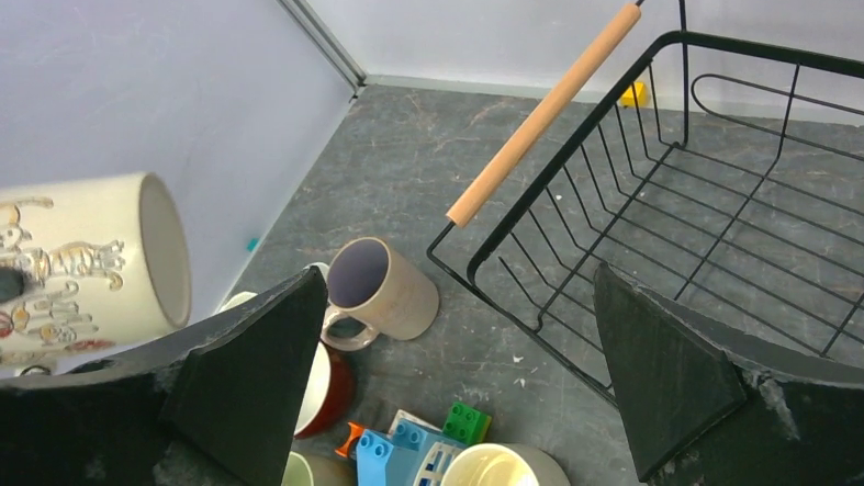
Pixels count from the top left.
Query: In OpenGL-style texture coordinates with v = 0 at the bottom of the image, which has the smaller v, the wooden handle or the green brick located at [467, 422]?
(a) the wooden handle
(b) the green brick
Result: b
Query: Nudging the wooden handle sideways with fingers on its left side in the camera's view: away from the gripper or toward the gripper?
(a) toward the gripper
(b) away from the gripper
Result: b
